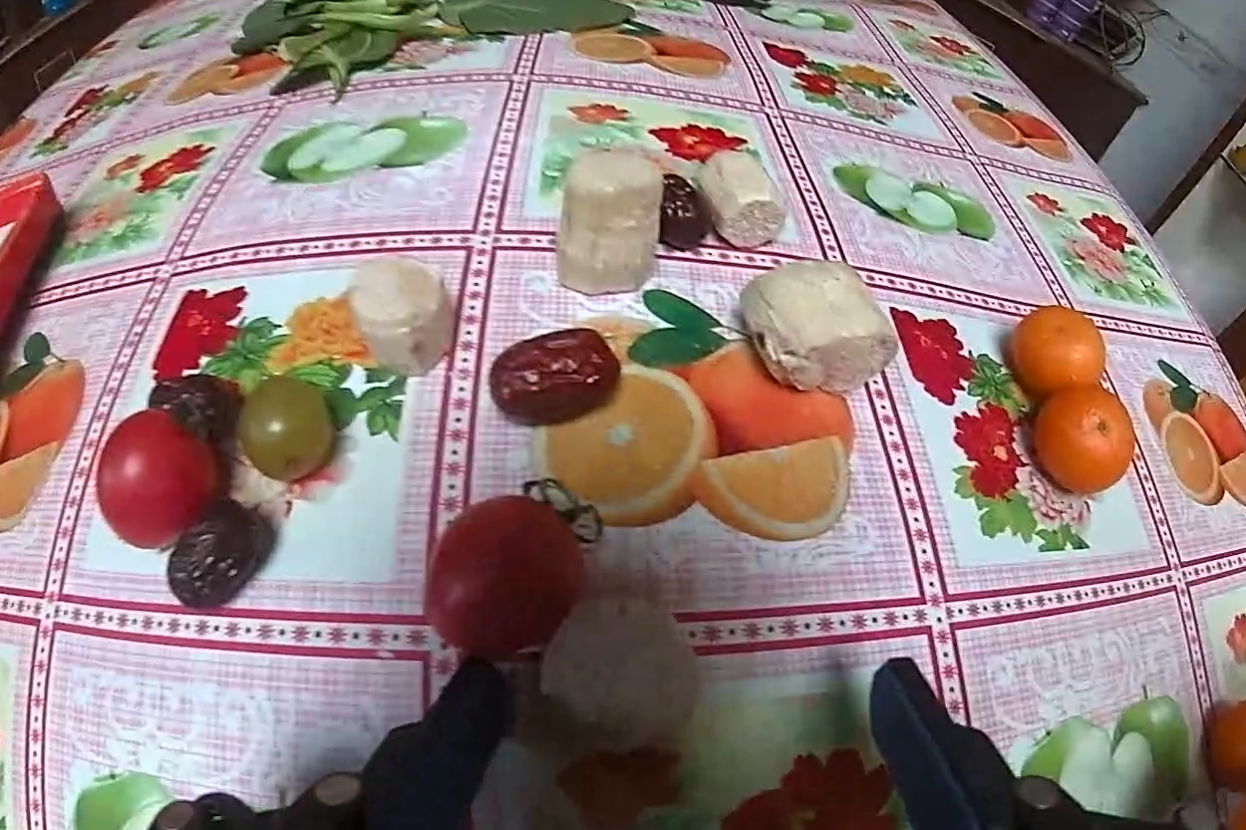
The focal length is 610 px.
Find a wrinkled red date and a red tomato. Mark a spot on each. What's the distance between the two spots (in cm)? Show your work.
Wrinkled red date: pixel (552, 377), depth ~ 13.6 cm
Red tomato: pixel (507, 562), depth ~ 10.6 cm
Difference in the image plane ~ 4.0 cm
Depth difference = 13.6 - 10.6 = 3.0 cm
Total distance = sqrt(difference in the image plane**2 + depth difference**2) = sqrt(4.0**2 + 3.0**2) = 5.0 cm
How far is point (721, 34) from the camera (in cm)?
29.5
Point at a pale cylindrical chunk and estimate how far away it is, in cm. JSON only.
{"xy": [812, 319], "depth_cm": 14.8}
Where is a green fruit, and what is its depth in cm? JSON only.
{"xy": [286, 426], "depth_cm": 11.5}
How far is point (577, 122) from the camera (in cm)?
21.2
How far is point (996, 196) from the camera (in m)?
0.260
